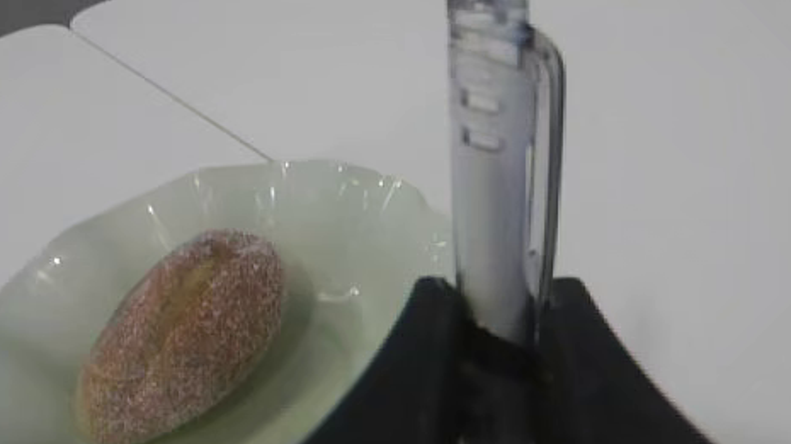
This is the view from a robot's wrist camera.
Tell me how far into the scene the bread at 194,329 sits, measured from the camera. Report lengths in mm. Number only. 348
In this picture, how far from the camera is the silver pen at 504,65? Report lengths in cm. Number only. 10.5
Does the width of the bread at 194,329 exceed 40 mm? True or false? true
